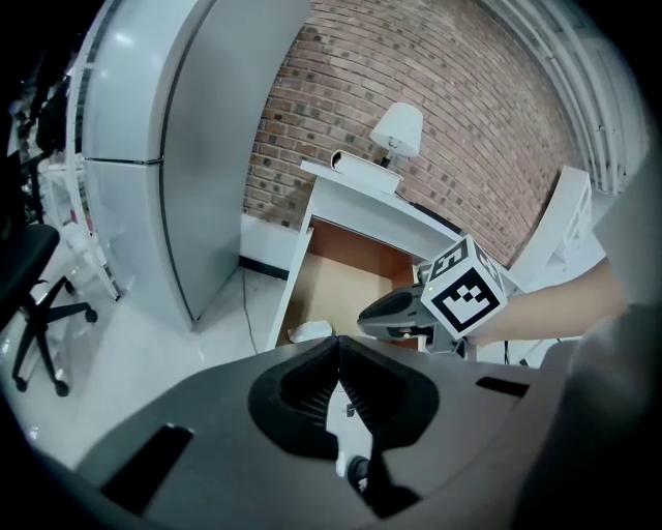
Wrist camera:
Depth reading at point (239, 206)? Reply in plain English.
Measured from the camera, point (239, 206) is 0.709 metres away.

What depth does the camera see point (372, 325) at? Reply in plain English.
In camera coordinates, point (372, 325) has a depth of 0.203 metres.

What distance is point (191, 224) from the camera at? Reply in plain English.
Seen from the camera, point (191, 224) lies at a depth of 0.404 metres.

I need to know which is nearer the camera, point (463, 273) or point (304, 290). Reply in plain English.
In the depth comparison of point (463, 273) and point (304, 290), the closer one is point (463, 273).

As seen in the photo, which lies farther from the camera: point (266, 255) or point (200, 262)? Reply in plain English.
In this photo, of point (266, 255) and point (200, 262), the more distant one is point (266, 255).

